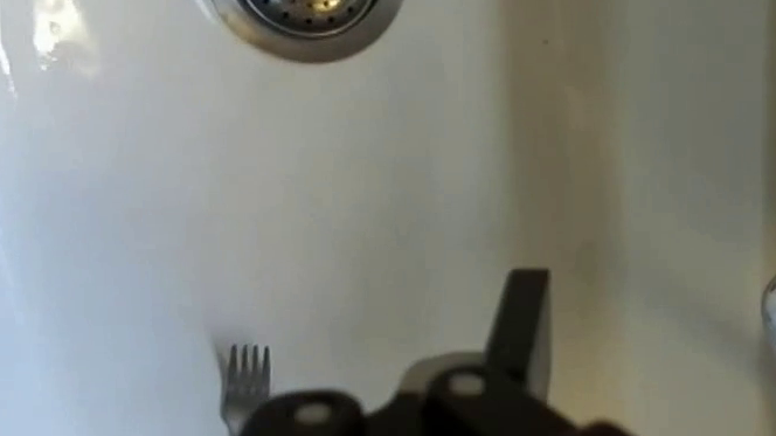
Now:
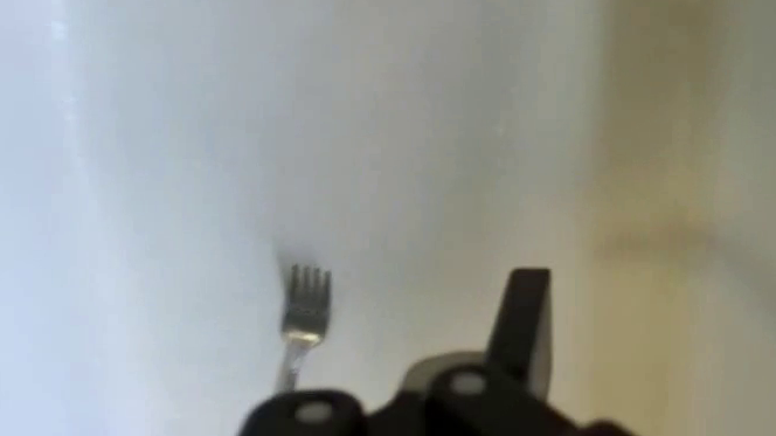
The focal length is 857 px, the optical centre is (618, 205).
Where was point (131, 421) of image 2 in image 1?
out of view
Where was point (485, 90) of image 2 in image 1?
[399, 155]
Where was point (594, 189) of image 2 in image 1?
[510, 234]
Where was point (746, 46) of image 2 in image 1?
[630, 87]
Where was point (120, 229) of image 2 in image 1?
[50, 334]
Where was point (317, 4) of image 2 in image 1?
[230, 93]
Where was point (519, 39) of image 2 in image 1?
[425, 104]
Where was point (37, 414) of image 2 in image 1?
out of view
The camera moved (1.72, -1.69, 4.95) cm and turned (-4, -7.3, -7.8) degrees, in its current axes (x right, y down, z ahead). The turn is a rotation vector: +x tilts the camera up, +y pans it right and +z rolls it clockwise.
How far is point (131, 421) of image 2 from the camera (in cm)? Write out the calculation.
In image 1: out of view, so can't triangulate
Depth by eye ≈ 55.5 cm
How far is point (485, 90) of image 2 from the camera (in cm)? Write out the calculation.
In image 1: (399, 155)
Lens distortion: small
With the camera's turn undone = (399, 155) rotated by (4, 7.3, 7.8) degrees = (523, 75)
Parallax in x = 523 - 485 = 38 px
Pixels from centre = 523 - 618 = -95 px
Depth = (focal length * move right - pixels from centre * move ahead) / parallax = (857 * 1.72 - (-95) * 4.95) / 38 = (1474.04 - (-470.25)) / 38 = 1944.29 / 38 = 51.2 cm
